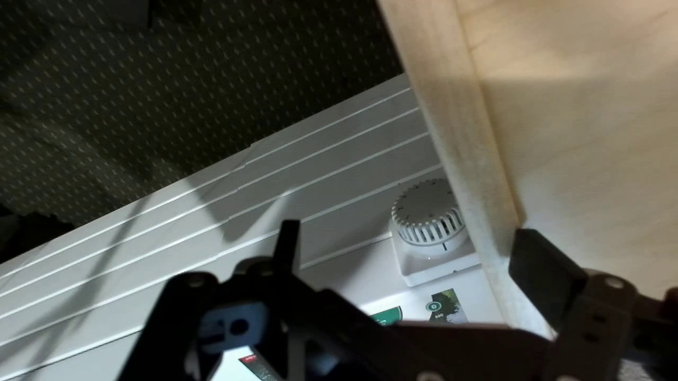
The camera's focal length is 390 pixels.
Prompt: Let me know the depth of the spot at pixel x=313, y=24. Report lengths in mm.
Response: The spot at pixel x=313, y=24 sits 782 mm from the camera.

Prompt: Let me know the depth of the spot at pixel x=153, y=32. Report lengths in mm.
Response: The spot at pixel x=153, y=32 sits 782 mm from the camera.

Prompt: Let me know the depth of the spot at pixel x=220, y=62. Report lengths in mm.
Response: The spot at pixel x=220, y=62 sits 823 mm from the camera.

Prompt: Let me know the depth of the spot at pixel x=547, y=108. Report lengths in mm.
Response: The spot at pixel x=547, y=108 sits 133 mm from the camera.

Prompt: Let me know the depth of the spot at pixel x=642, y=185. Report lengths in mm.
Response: The spot at pixel x=642, y=185 sits 152 mm from the camera.

